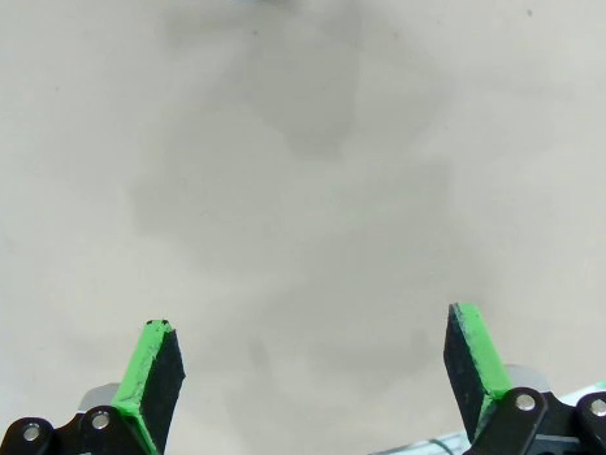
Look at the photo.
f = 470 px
Please tell me the depth of the spot at column 341, row 354 as seen from the camera.
A) 0.392 m
B) 0.275 m
=> B) 0.275 m
Please tell me the depth of the spot at column 104, row 186 as seen from the camera.
A) 0.034 m
B) 0.222 m
C) 0.063 m
D) 0.119 m
=> B) 0.222 m
Please tell me the depth of the spot at column 298, row 4 as seen from the camera.
A) 0.055 m
B) 0.187 m
C) 0.346 m
D) 0.102 m
=> B) 0.187 m
Please tell me the depth of the spot at column 278, row 215 as seen from the camera.
A) 0.232 m
B) 0.846 m
C) 0.122 m
D) 0.444 m
=> A) 0.232 m
Please tell me the depth of the spot at column 47, row 442 as seen from the camera.
A) 0.081 m
B) 0.018 m
C) 0.038 m
=> A) 0.081 m
Please tell me the depth of the spot at column 475, row 155 as seen from the camera.
A) 0.221 m
B) 0.107 m
=> A) 0.221 m
